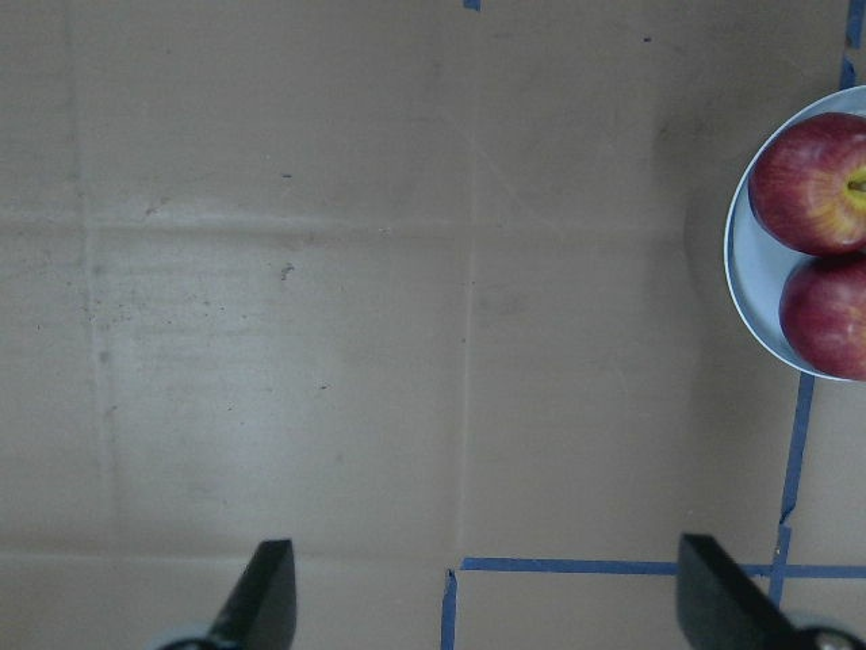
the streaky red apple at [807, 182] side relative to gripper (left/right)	right
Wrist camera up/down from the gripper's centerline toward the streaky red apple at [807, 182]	up
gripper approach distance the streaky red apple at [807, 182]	18.3 centimeters
